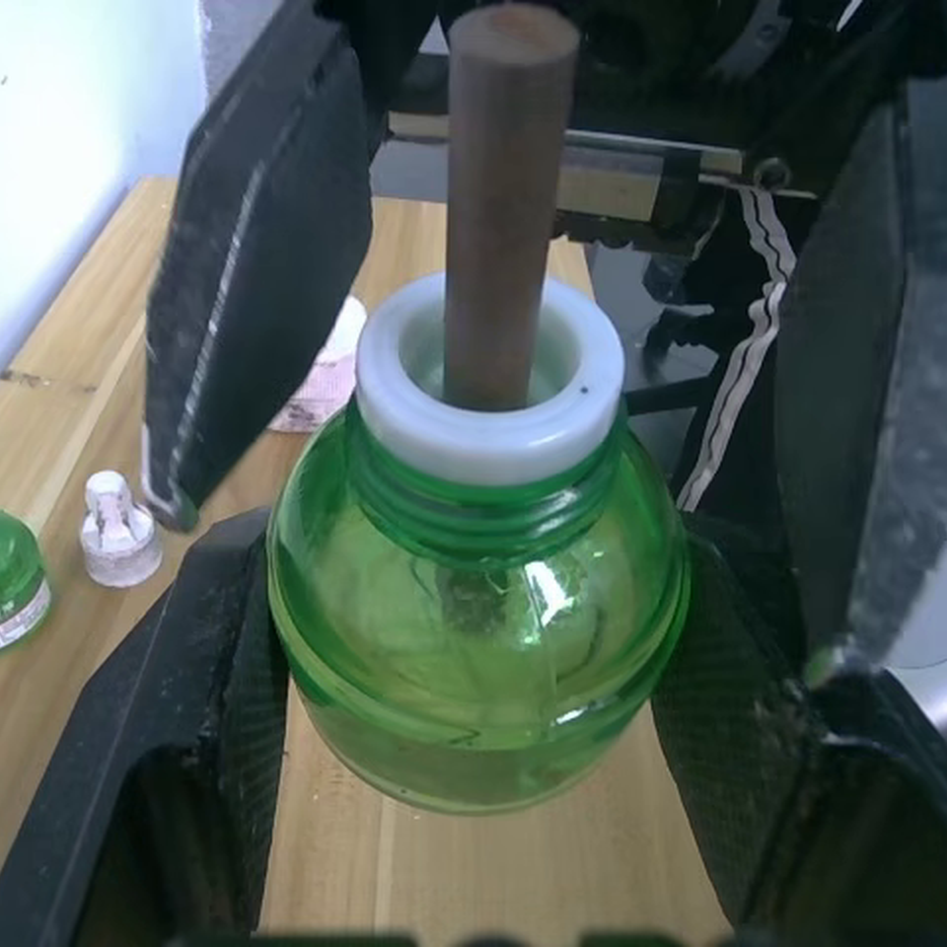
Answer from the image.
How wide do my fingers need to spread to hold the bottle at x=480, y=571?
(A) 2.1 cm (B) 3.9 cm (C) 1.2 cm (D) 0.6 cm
B
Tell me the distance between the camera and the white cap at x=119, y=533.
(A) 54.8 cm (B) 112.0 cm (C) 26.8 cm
C
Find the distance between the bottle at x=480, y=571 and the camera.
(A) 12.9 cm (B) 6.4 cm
B
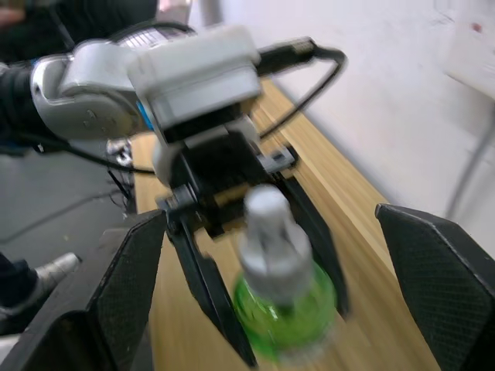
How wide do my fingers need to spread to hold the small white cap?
2.5 cm
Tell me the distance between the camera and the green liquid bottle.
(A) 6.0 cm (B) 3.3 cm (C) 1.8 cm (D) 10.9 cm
D
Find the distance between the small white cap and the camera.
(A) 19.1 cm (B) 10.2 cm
B
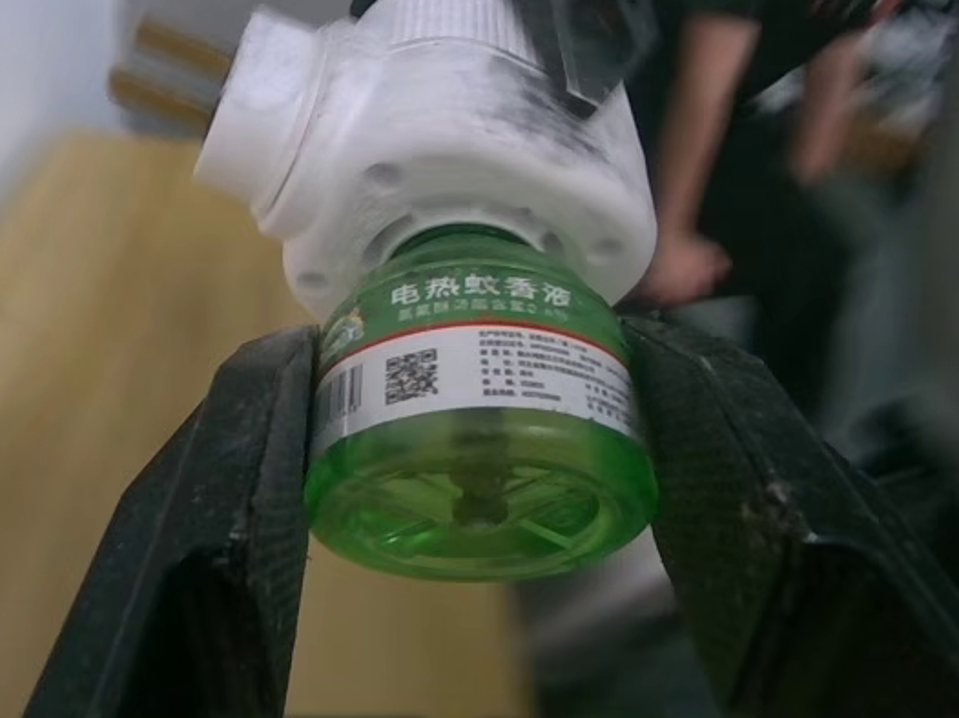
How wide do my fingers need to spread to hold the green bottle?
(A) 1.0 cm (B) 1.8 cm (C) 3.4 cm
C
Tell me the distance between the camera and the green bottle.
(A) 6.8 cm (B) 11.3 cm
A
